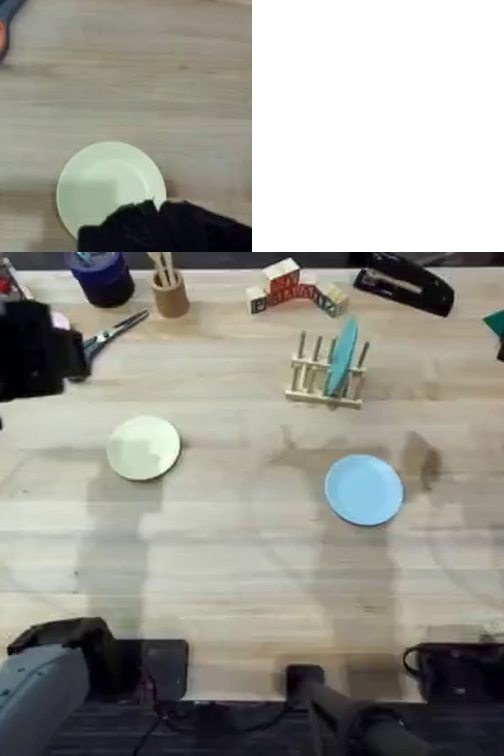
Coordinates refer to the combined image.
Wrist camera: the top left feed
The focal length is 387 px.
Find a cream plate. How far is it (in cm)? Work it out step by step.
Location: (112, 186)
Endpoints: (56, 202), (156, 163)
Apparent size = √((156 - 56)² + (202 - 163)²) = 107 px
Actual size ≈ 11.4 cm
Depth = focal length · actual size / apparent size = 387 · 11.4 / 107 = 41.2 cm
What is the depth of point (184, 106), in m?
0.43
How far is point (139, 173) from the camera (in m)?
0.41
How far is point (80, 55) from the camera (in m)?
0.42
